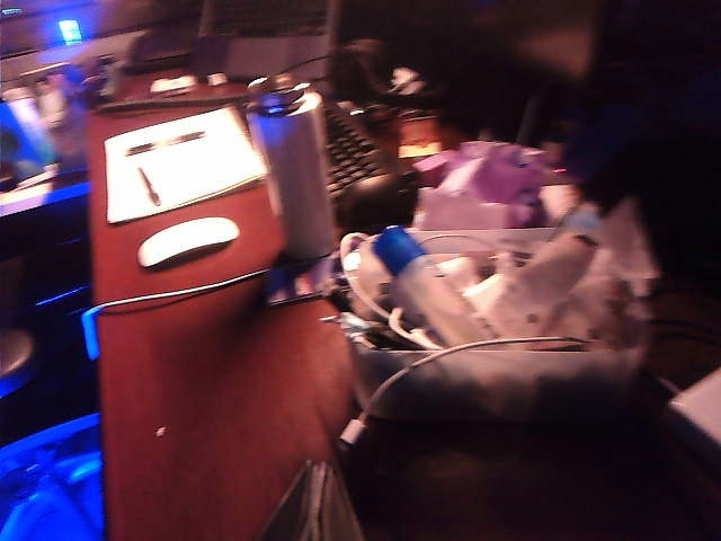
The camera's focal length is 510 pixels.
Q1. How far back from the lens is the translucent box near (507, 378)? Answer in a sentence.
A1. The range from the camera to the translucent box near (507, 378) is 378 mm.

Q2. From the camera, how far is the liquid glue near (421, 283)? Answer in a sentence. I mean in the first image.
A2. The camera sees the liquid glue near (421, 283) at a depth of 419 mm.

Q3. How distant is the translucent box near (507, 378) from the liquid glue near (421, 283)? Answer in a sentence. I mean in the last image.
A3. A string stretched from the liquid glue near (421, 283) to the translucent box near (507, 378) would measure 99 mm.

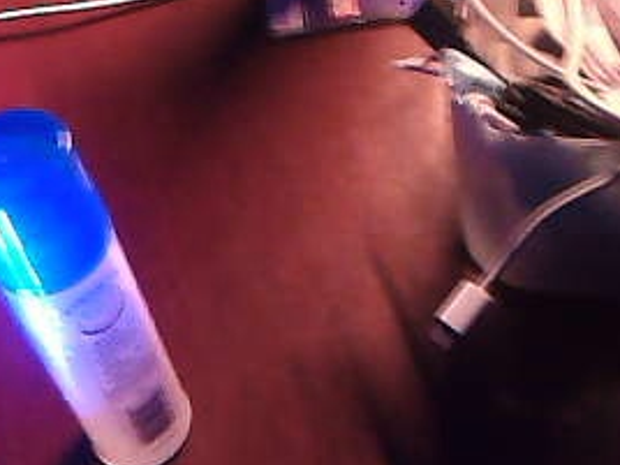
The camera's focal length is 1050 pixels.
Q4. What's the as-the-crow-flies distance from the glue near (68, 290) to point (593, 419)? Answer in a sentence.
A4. The segment joining the glue near (68, 290) and point (593, 419) has a length of 186 mm.

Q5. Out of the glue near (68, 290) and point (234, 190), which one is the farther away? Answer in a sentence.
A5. Comparing how far the glue near (68, 290) and point (234, 190) are from the camera, the farther is point (234, 190).

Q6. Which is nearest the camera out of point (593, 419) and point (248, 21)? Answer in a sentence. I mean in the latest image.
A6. Measured from the camera, the closer of point (593, 419) and point (248, 21) is point (593, 419).

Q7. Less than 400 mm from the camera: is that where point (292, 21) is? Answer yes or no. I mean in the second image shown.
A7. No.

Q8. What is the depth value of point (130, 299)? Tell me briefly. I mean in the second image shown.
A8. In camera coordinates, point (130, 299) has a depth of 327 mm.

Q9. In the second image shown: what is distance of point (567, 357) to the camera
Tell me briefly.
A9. Point (567, 357) lies at roughly 393 mm from the camera.

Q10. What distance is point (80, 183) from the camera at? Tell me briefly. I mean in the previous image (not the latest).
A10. The depth of point (80, 183) is 1127 mm.

